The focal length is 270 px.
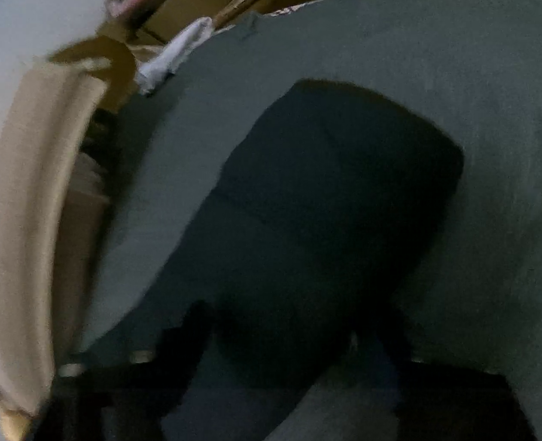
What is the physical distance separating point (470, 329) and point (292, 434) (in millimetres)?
112

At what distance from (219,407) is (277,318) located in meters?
0.062

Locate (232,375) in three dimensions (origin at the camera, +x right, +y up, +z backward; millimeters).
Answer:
(-21, -80, -122)

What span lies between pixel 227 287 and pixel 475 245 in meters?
0.132

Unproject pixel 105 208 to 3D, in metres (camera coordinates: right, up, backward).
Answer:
(-0.321, 0.025, -0.445)

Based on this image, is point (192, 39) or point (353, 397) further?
point (192, 39)

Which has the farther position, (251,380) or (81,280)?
(81,280)

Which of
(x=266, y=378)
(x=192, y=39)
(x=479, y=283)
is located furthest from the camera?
(x=192, y=39)

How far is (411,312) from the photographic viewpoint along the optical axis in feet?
0.355

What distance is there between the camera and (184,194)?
0.303 m

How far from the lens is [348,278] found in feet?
0.377

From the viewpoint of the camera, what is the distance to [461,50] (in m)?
0.122

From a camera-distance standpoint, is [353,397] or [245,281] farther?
[245,281]

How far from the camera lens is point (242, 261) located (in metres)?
0.150

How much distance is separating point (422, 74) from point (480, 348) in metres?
0.166

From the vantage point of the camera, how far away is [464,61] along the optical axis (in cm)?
11.9

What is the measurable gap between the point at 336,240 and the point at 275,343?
0.191ft

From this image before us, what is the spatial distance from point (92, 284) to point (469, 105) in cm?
59.9

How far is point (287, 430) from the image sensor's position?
0.392 feet

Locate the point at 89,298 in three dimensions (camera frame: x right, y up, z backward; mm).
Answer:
(-370, -154, -433)

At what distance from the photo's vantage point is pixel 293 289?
0.126 meters

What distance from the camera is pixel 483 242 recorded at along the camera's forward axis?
0.306 feet

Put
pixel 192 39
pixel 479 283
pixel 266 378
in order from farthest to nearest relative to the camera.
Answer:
1. pixel 192 39
2. pixel 266 378
3. pixel 479 283
